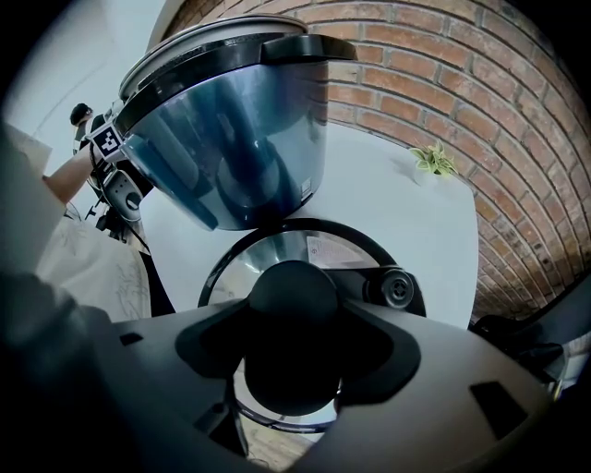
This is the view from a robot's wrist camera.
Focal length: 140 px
The surface at 211,248 has a depth from the camera of 7.8 inches.
The depth at the surface at 406,128 is 9.7 inches.
From where the picture was taken, the surface at 353,111 is about 11.8 inches away.
